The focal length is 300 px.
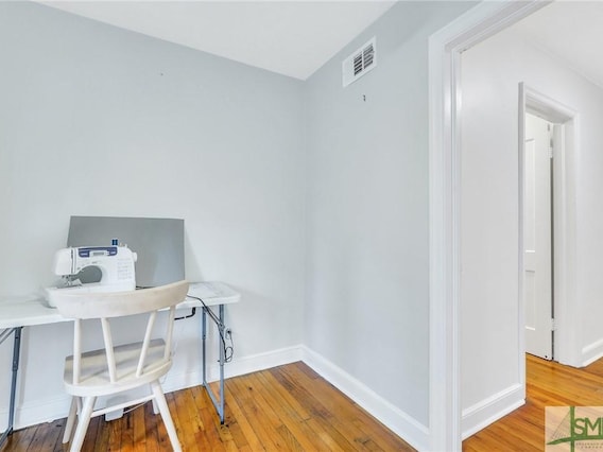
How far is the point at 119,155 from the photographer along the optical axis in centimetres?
206

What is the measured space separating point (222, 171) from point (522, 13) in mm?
1967

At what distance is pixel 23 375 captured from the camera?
182 centimetres

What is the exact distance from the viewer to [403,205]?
1.69 metres

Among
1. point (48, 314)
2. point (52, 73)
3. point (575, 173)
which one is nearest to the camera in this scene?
point (48, 314)

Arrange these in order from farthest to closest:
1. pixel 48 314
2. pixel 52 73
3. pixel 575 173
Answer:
pixel 575 173
pixel 52 73
pixel 48 314

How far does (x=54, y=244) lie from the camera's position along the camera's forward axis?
1.88 meters

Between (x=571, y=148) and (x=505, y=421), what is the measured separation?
87.6 inches

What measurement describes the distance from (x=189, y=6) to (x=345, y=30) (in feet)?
3.20

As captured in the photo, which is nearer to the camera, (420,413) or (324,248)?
(420,413)

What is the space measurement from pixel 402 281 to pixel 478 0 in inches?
54.2

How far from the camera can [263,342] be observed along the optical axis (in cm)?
253

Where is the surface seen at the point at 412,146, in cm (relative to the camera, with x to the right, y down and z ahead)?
(61, -43, 163)

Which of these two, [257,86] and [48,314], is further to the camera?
[257,86]

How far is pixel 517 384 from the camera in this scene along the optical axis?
1926 millimetres

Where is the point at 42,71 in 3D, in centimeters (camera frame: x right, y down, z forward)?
(-153, -92, 188)

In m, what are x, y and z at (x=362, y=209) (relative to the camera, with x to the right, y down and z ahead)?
(0.41, -0.11, 2.02)

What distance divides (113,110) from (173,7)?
747 mm

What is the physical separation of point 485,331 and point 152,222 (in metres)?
2.25

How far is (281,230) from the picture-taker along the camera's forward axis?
8.60ft

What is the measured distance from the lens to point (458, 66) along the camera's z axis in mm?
1468

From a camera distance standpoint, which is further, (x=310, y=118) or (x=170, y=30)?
(x=310, y=118)

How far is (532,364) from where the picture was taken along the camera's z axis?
8.23 feet
